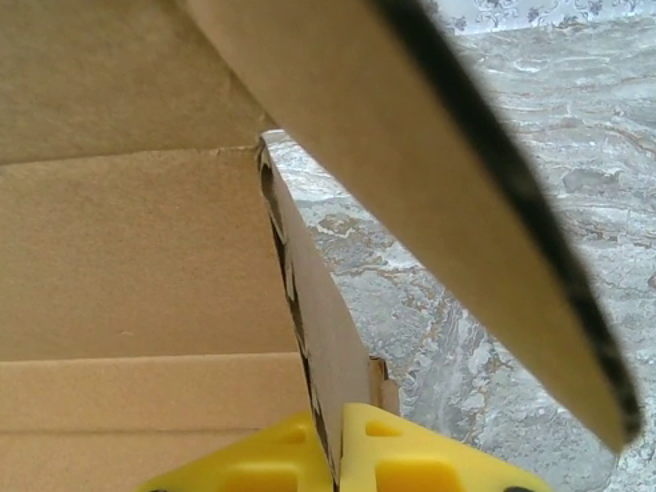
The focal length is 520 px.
### Along the viewing direction, how far away is pixel (619, 468) (m)?
In camera coordinates, pixel (619, 468) has a depth of 0.209 m.

### Distance of pixel (460, 454) relative to pixel (312, 212) (m)?
Pixel (312, 212) and pixel (460, 454) sit about 0.262 m from each other.

### Pixel (460, 454) and pixel (312, 212): how much farther off is the second one (m)?
With pixel (460, 454) set to zero depth, pixel (312, 212) sits at 0.255 m.

